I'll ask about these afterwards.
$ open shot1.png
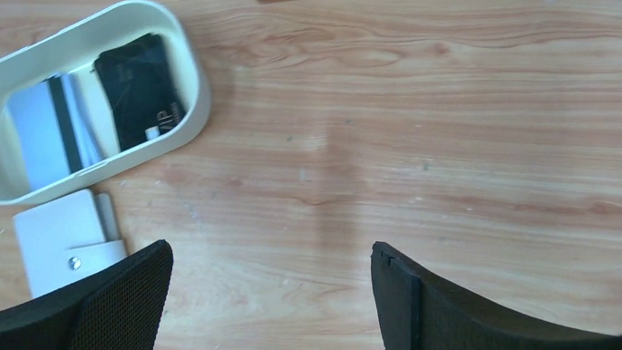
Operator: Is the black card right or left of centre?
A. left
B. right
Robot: A.
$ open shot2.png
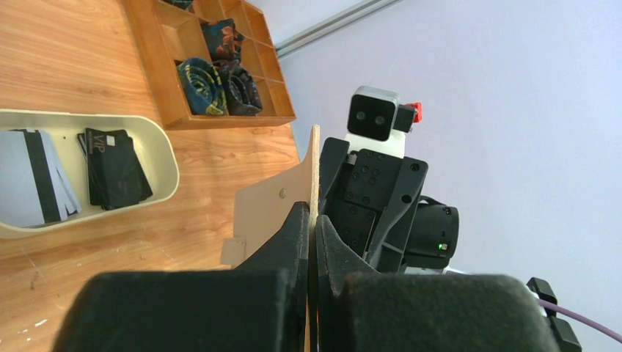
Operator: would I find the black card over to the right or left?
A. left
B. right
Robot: A.
